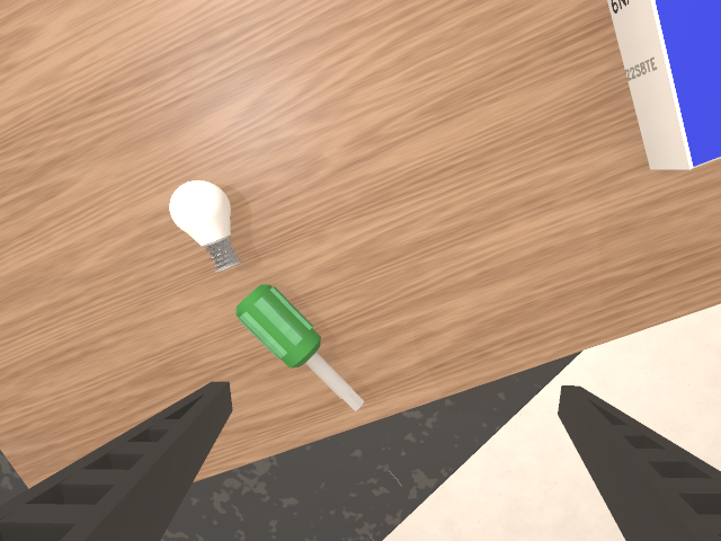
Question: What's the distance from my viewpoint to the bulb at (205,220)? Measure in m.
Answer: Roughly 0.183 m.

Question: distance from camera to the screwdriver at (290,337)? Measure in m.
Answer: Roughly 0.194 m.

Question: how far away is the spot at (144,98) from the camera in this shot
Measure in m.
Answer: Roughly 0.197 m.

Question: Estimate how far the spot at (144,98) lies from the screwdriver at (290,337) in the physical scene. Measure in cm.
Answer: Roughly 13.2 cm.

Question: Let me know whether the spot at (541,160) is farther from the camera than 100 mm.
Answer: Yes.

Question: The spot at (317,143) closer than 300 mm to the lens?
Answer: Yes.

